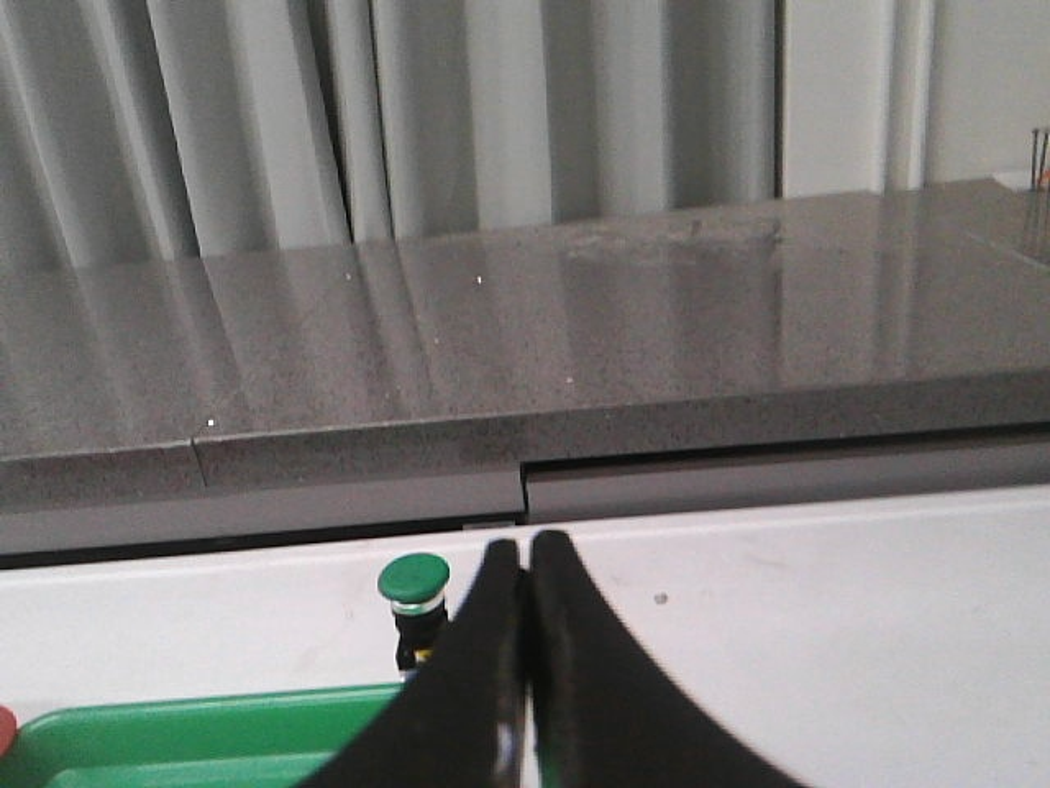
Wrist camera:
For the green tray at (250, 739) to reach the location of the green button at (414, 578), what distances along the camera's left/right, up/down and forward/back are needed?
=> Right 8.5 cm, up 8.2 cm, forward 0.2 cm
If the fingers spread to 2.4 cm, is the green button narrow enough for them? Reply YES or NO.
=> NO
